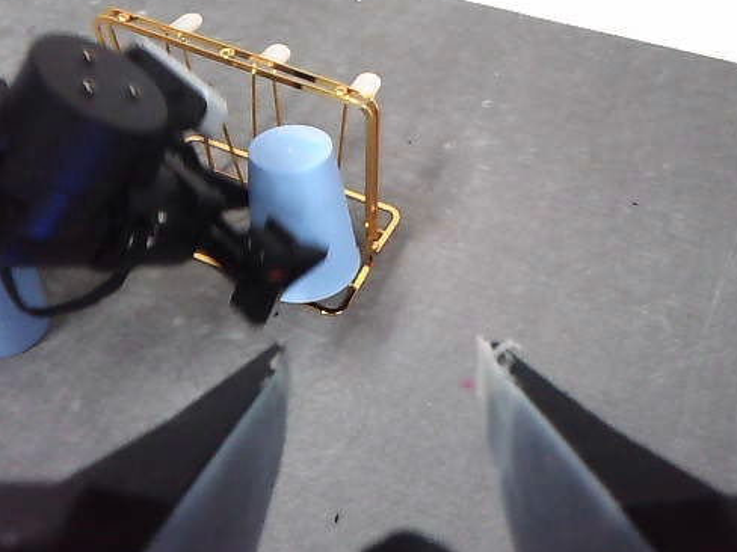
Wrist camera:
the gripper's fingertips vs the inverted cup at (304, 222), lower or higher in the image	lower
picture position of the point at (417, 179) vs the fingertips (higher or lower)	higher
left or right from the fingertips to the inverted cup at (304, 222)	left
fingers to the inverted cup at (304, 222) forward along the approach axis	12 in
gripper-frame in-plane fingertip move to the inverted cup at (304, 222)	2 in left and 3 in down
